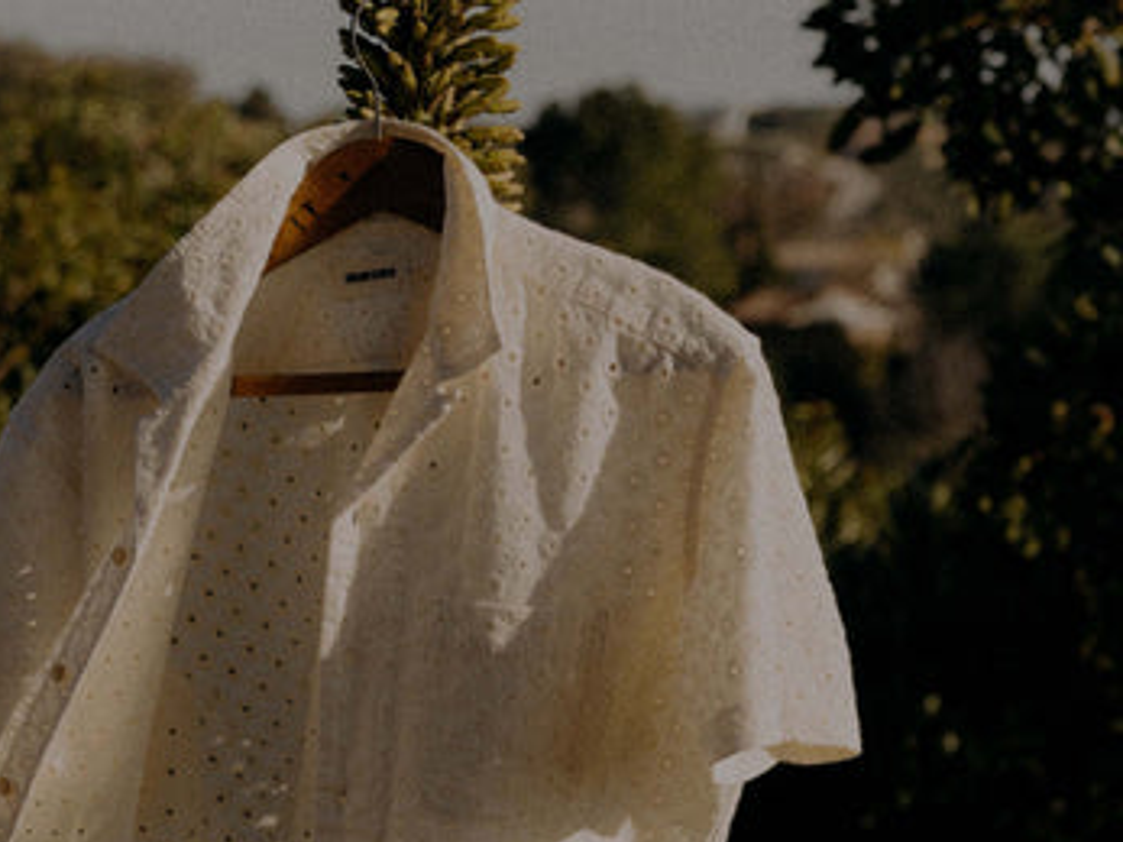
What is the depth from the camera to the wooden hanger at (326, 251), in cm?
290.3
